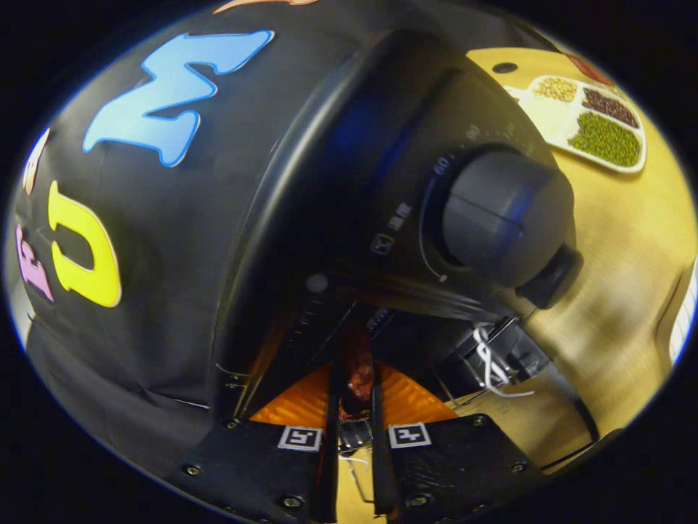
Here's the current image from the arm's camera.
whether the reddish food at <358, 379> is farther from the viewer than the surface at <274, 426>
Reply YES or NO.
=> YES
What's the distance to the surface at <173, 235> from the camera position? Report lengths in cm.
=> Its depth is about 31.7 cm.
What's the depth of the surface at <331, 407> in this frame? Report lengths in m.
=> The camera is 0.083 m from the surface at <331, 407>.
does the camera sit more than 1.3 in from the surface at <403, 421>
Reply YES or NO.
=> YES
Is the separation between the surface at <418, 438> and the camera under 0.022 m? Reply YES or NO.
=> NO
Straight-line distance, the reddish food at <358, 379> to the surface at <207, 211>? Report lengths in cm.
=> The distance is about 35.5 cm.
